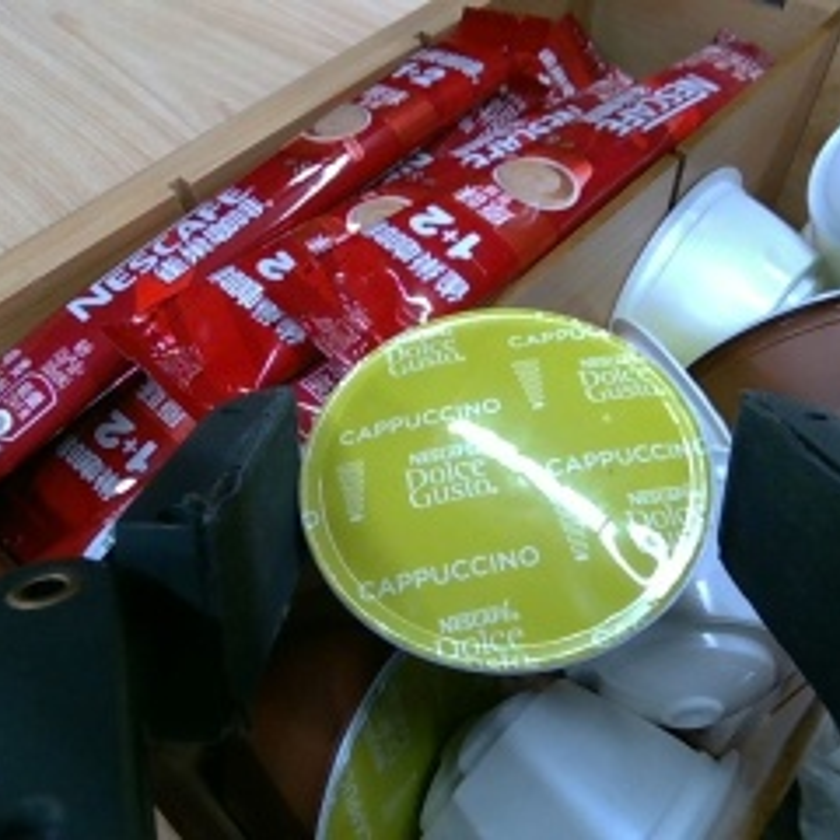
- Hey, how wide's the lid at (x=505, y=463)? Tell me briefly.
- The physical width of the lid at (x=505, y=463) comes out to 0.045 metres.
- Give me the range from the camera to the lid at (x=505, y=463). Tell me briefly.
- The camera is separated from the lid at (x=505, y=463) by 0.084 metres.
